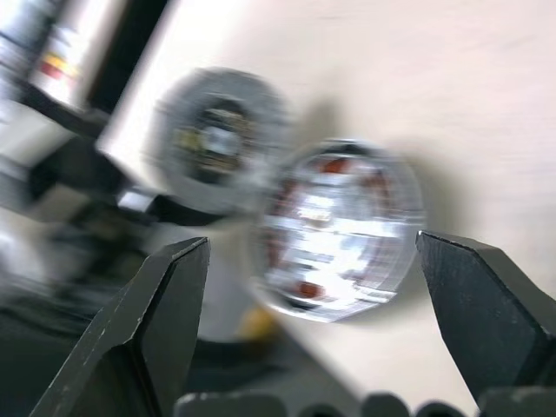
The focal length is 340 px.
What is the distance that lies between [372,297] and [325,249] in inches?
1.37

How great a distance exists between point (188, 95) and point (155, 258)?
165mm

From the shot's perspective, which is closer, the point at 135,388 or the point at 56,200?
the point at 135,388

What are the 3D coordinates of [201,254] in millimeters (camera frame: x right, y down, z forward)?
(-20, 12, 95)

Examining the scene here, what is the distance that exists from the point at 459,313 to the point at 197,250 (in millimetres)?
68

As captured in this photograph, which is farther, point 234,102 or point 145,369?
point 234,102

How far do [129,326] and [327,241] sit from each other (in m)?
0.13

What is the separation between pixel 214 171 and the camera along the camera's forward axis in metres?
0.22

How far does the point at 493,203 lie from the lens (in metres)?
0.15

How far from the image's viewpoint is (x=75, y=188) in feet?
0.61

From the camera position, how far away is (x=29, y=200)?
0.17 meters

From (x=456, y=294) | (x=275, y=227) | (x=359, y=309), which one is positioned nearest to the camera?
(x=456, y=294)

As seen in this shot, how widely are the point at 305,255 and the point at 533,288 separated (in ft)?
0.40

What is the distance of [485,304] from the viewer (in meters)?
0.07

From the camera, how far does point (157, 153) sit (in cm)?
22.1

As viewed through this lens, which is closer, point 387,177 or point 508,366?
point 508,366

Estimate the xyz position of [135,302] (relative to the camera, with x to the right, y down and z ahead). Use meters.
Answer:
(-0.027, 0.018, 0.066)

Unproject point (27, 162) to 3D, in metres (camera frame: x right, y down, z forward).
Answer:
(-0.115, -0.023, 0.159)

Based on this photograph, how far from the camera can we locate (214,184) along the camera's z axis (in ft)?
0.71

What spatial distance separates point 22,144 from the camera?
0.531 ft

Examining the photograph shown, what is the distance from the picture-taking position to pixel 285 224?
194 mm

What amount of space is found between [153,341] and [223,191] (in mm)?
156

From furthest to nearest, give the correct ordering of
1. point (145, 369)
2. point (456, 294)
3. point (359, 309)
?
point (359, 309), point (456, 294), point (145, 369)
